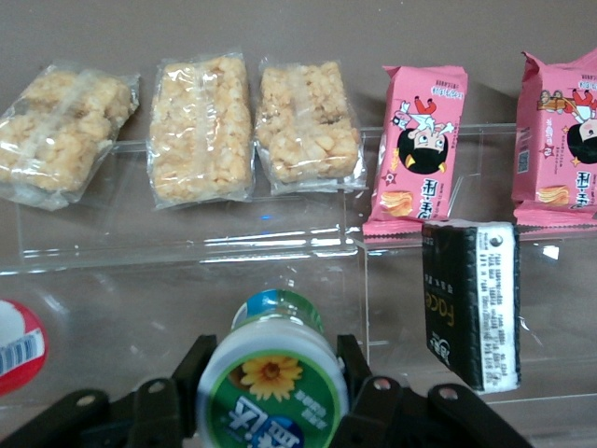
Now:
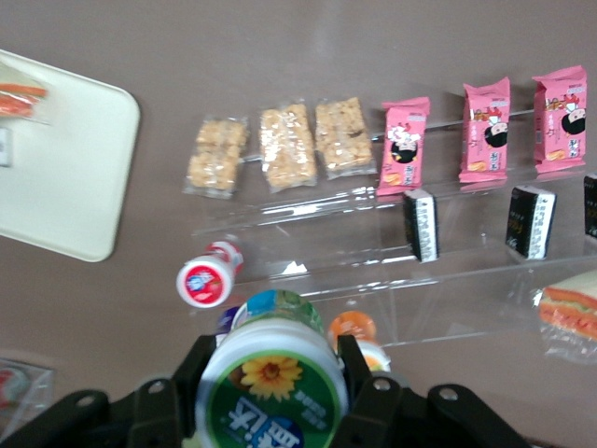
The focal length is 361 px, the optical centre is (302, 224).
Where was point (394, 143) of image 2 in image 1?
[404, 132]
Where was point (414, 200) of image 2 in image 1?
[471, 230]
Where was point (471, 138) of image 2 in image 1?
[544, 142]
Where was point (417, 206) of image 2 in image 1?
[478, 247]
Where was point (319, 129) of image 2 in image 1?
[264, 103]
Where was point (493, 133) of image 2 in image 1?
[584, 136]
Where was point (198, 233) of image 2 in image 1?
[9, 283]
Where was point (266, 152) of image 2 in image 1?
[158, 134]
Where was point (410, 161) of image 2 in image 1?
[434, 170]
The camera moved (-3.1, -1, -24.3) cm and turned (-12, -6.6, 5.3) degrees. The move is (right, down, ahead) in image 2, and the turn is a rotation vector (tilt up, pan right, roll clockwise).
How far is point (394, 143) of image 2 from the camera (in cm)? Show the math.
Same point in image 1: (404, 132)
Lens distortion: small
Without the rotation = (404, 132) rotated by (12, 6.6, -5.3) degrees = (448, 27)
Shift in y = 27 − 143 = -116 px
Pixels from centre = 27 − 224 = -197 px
Depth = (focal length × move down − pixels from centre × move ahead) ÷ shift = (361 × (-1) − (-197) × (-24.3)) ÷ (-116) = (-361 − 4787.1) ÷ (-116) = -5148.1 ÷ (-116) = 44.4 cm
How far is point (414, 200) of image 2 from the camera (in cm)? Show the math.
Same point in image 1: (471, 230)
Lens distortion: small
Without the rotation = (471, 230) rotated by (12, 6.6, -5.3) degrees = (526, 132)
Shift in x = 526 − 414 = 112 px
Pixels from centre = 526 − 302 = 224 px
Depth = (focal length × move right − pixels from centre × move ahead) ÷ shift = (361 × (-3.1) − 224 × (-24.3)) ÷ 112 = (-1119.1 − (-5443.2)) ÷ 112 = 4324.1 ÷ 112 = 38.6 cm
